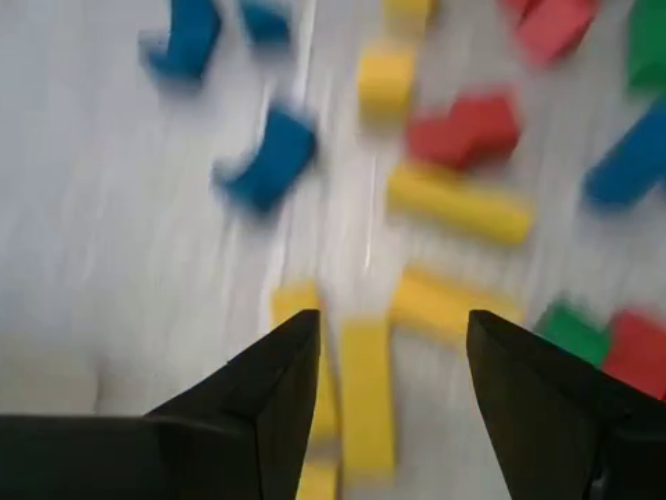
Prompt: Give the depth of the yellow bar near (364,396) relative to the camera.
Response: 217 mm

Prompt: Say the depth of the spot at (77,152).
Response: 292 mm

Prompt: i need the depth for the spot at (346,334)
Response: 226 mm

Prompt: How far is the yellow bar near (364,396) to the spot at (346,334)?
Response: 31 mm

